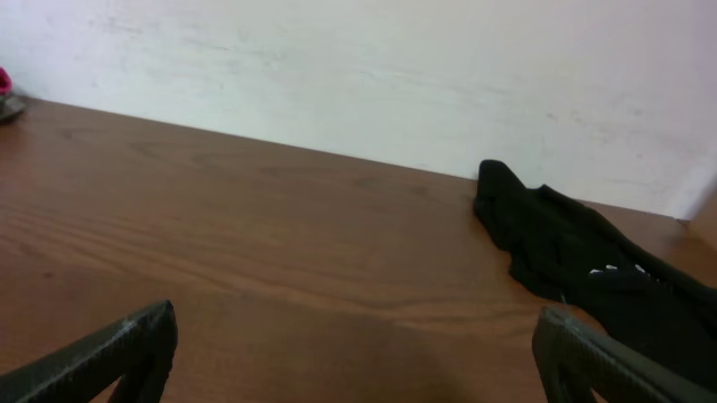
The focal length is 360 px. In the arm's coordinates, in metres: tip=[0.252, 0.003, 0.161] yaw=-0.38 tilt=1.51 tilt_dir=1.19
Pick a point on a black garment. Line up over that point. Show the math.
Black garment: pixel (578, 263)
Spot straight below the gripper: below the picture
Error right in the picture ≈ 0.265 m
Error up in the picture ≈ 0.256 m
Picture right, in the arm's axes = (cos(yaw), sin(yaw)) = (cos(-0.38), sin(-0.38)) = (0.929, -0.371)
Picture up, in the arm's axes = (-sin(yaw), cos(yaw)) = (0.371, 0.929)
Move = error right × picture right + error up × picture up = 0.265 × (0.929, -0.371) + 0.256 × (0.371, 0.929) = (0.341, 0.140) m
Target = tip + move = (0.252, 0.003) + (0.341, 0.140) = (0.593, 0.143) m
Distance to move = √(0.341² + 0.140²) = 0.369 m
Lined up to begin with (within 0.02 m)? 0.369 ≥ 0.02, so no
